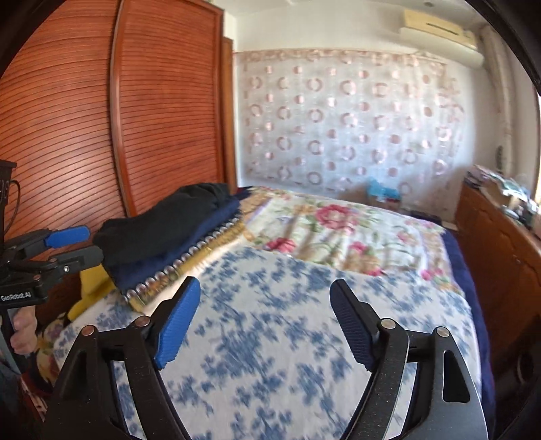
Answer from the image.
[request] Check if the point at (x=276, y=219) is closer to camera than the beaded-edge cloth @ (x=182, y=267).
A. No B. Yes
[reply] A
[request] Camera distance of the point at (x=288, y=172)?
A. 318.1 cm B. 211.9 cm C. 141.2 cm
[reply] B
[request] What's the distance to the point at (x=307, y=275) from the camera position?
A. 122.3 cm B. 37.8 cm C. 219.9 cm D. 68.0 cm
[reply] B
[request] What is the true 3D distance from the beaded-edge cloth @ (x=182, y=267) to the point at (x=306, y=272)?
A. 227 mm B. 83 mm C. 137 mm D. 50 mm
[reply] A
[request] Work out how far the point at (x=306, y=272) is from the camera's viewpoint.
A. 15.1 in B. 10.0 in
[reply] A
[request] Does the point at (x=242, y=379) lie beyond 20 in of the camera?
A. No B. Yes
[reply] A
